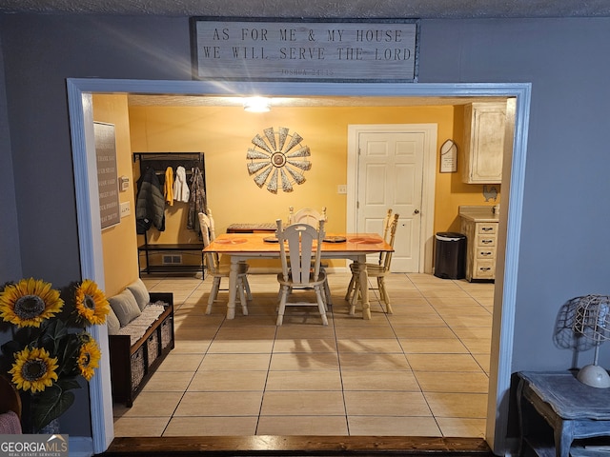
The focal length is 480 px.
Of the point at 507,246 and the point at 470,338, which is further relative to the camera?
the point at 470,338

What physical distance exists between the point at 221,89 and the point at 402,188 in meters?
4.42

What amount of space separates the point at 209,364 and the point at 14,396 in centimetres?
174

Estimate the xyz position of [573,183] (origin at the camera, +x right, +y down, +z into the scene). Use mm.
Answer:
(1285, -217, 2279)

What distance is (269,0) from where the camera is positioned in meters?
1.93

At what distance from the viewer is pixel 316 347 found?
387 cm

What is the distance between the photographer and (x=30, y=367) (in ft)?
6.70

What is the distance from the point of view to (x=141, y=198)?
621 cm

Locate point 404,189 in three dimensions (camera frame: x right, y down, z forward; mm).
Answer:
(1317, -510, 6289)

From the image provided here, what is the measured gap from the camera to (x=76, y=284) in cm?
232

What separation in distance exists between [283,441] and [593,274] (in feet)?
5.92

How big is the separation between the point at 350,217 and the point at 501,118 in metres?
2.25

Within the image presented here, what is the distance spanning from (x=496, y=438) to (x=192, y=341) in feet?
8.19

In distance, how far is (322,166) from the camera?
629cm

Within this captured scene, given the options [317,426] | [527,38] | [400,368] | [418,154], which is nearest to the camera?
[527,38]

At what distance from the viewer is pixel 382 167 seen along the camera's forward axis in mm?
6250

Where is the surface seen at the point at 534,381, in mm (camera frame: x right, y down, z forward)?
(1105, 737, 2293)

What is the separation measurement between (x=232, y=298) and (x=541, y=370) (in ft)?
9.28

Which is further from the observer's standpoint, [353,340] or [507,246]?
[353,340]

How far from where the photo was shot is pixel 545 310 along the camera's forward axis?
2.38 m

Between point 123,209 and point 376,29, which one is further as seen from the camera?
point 123,209

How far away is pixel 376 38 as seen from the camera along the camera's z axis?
217cm

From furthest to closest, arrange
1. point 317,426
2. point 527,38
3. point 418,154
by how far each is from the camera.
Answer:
point 418,154, point 317,426, point 527,38
